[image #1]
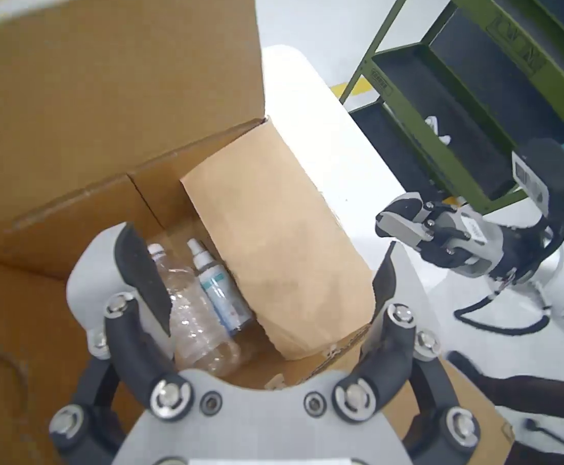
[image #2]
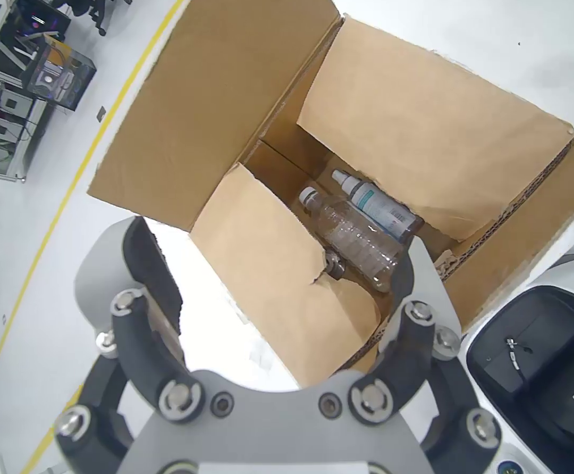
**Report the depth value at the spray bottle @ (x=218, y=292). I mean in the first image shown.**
About 313 millimetres from the camera.

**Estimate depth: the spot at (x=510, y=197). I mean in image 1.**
729 millimetres from the camera.

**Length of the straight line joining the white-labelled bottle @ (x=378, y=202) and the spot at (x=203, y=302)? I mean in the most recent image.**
Estimated: 372 millimetres.

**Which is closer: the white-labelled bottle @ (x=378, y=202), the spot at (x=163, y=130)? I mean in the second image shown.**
That would be the spot at (x=163, y=130).

